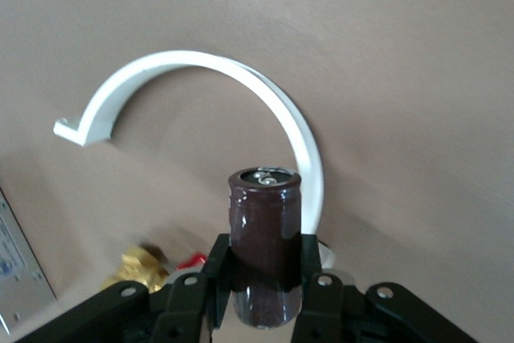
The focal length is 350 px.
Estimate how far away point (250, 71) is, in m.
0.211
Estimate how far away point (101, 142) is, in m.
0.249
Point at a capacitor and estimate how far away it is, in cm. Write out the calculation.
Pixel: (264, 244)
Opposite edges: (264, 167), (266, 328)
Apparent span = √((266 - 264)² + (328 - 167)²) = 161 px
Actual span ≈ 6.6 cm
Depth = focal length × actual span / apparent span = 350 × 6.6 / 161 = 14.3 cm
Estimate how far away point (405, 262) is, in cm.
20.9
